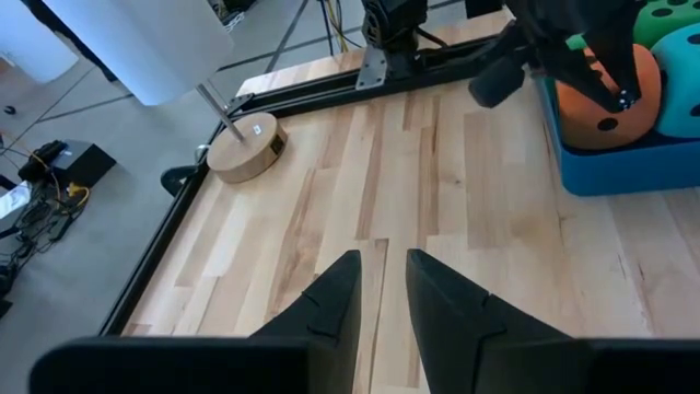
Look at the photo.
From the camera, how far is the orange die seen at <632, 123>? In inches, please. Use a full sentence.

The orange die seen at <632, 123> has a depth from the camera of 13.5 inches.

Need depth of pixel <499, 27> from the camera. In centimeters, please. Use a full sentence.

The camera sees pixel <499, 27> at a depth of 58.4 centimeters.

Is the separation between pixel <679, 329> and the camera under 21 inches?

yes

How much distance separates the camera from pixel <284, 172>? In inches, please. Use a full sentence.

Pixel <284, 172> appears at a camera distance of 22.1 inches.

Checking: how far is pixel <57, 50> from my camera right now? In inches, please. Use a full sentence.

Pixel <57, 50> lies at roughly 192.0 inches from the camera.

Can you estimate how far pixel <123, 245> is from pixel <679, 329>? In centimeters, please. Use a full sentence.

The distance of pixel <679, 329> from pixel <123, 245> is about 264.9 centimeters.

